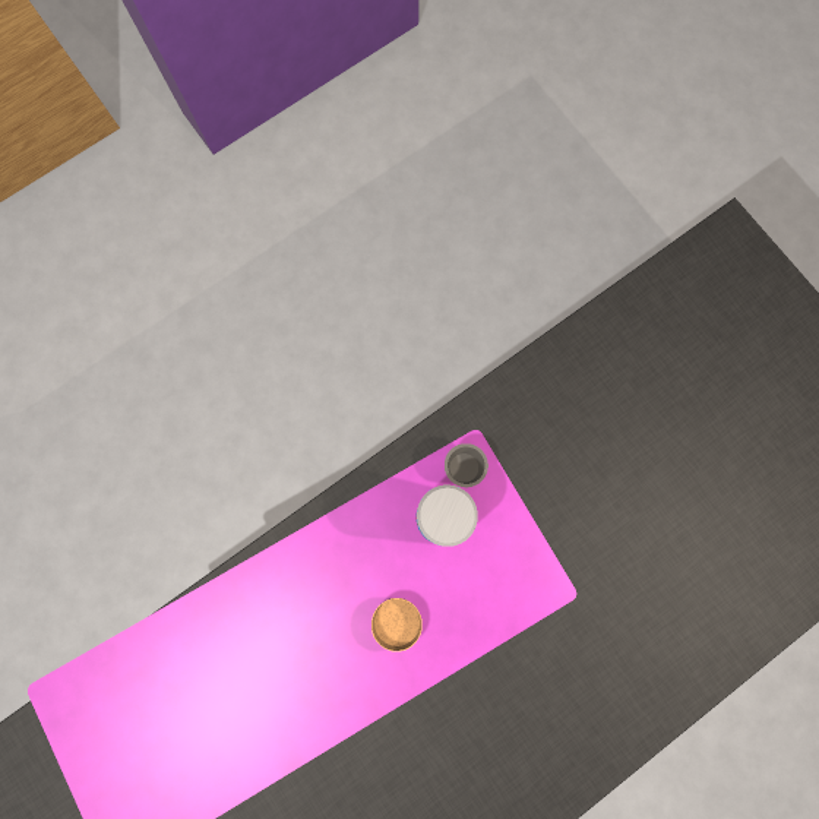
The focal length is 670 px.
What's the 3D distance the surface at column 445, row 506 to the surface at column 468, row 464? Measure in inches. 4.9
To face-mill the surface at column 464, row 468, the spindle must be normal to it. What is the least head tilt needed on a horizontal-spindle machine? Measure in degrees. 90
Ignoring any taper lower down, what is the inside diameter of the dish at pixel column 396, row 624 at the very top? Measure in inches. 2.5
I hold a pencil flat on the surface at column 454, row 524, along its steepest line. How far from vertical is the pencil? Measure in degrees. 90
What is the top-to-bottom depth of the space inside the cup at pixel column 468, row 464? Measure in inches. 1.3
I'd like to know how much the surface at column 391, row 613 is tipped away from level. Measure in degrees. 0
